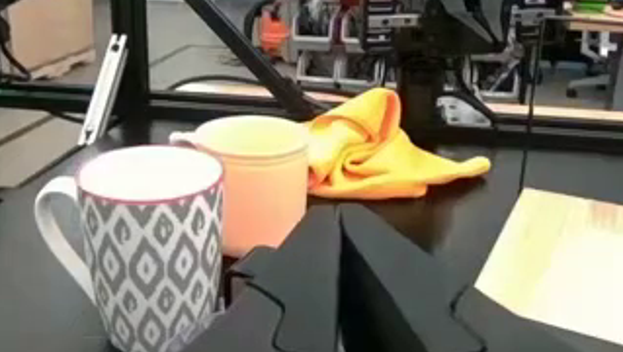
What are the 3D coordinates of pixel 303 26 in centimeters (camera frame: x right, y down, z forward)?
(-3.2, -58.5, 244.4)

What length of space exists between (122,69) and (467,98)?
416 mm

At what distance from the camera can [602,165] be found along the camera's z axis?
689mm

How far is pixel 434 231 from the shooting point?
1.765 ft

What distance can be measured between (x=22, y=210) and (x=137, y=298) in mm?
249

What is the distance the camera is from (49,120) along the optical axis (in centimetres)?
326.3

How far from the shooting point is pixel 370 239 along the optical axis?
0.296 ft

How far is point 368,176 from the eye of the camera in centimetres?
61.6

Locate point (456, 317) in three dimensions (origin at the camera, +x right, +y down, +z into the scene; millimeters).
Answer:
(15, 15, 69)

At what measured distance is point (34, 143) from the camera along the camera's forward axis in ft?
9.616

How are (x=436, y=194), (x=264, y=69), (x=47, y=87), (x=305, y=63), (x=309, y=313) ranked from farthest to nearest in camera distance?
(x=305, y=63), (x=47, y=87), (x=264, y=69), (x=436, y=194), (x=309, y=313)

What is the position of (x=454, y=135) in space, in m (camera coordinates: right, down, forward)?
(0.164, -0.048, 0.748)

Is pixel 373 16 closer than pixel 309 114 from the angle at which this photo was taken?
Yes

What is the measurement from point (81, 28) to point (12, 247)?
11.961 ft

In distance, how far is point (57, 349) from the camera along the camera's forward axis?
1.230ft

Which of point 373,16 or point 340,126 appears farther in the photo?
point 340,126

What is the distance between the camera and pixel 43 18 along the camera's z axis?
348.7 centimetres

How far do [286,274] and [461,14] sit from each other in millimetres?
506

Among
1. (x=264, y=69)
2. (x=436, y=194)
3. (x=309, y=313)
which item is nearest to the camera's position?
(x=309, y=313)

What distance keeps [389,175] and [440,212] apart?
0.202 feet

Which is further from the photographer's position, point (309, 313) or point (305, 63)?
point (305, 63)

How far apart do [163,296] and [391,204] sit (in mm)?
283

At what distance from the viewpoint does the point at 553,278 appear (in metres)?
0.393
